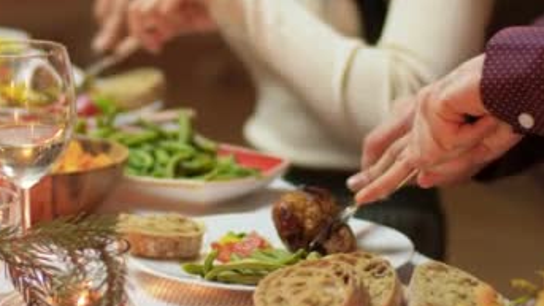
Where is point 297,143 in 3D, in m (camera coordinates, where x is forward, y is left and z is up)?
(2.28, -0.04, 0.02)

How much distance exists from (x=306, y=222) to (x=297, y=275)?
22 centimetres

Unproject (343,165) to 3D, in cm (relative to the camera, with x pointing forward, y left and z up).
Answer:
(221, -12, -2)

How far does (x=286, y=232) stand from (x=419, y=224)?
1.76ft

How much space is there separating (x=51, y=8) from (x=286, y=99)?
3.44 m

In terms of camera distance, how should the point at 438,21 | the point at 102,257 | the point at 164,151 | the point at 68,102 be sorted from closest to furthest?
1. the point at 102,257
2. the point at 68,102
3. the point at 164,151
4. the point at 438,21

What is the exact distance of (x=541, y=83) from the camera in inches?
48.1

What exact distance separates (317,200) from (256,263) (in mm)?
121

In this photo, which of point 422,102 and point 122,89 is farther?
point 122,89

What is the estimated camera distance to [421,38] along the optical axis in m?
2.07

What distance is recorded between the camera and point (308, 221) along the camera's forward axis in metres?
1.33

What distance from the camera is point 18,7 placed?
5.54 m

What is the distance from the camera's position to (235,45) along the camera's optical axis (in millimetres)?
2313

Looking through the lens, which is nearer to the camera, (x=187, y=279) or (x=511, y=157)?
(x=187, y=279)

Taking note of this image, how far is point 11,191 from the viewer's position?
1.22 m

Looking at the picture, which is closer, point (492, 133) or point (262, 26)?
point (492, 133)

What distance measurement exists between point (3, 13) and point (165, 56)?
0.71 meters

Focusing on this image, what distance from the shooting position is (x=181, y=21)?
2.19 meters

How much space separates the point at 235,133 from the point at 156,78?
259 centimetres

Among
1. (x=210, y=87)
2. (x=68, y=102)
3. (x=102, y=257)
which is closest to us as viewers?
(x=102, y=257)

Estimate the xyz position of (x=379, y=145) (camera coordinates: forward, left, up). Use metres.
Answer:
(1.45, -0.12, 0.01)

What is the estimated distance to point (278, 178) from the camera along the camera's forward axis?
1.74m

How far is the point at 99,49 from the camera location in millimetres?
2282
